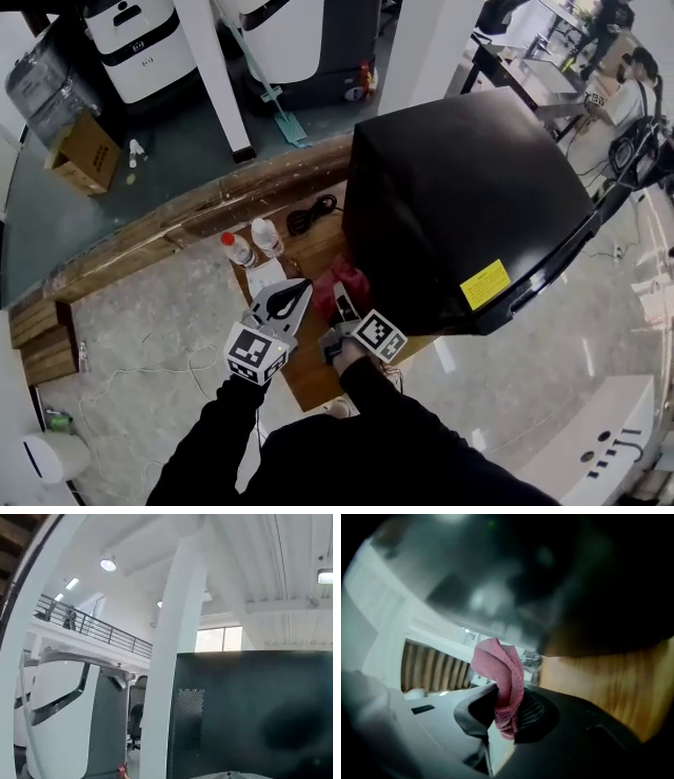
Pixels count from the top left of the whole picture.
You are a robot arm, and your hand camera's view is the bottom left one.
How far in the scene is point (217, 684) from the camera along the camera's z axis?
0.283 m

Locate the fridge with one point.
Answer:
(279, 721)

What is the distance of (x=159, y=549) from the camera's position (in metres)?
5.360

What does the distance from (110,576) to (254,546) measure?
236.77 inches

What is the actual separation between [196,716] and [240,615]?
9.090 ft

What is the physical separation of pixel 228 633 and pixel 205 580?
19.395 feet

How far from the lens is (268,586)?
224.7 cm

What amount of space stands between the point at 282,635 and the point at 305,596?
1.494 metres

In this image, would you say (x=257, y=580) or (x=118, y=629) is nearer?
(x=257, y=580)

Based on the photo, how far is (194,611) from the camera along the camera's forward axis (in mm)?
1362

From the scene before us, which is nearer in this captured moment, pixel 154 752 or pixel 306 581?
pixel 154 752

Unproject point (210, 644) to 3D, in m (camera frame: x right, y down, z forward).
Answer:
(1.851, -0.137, 7.385)

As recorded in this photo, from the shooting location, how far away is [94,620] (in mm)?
7095

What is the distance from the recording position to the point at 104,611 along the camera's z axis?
715.8 centimetres

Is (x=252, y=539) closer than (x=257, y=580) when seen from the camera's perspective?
Yes

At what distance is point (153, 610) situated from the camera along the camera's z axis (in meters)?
8.479

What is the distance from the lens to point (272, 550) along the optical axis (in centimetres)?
170.0

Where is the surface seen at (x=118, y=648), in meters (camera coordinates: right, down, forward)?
(-1.996, 0.061, 7.508)
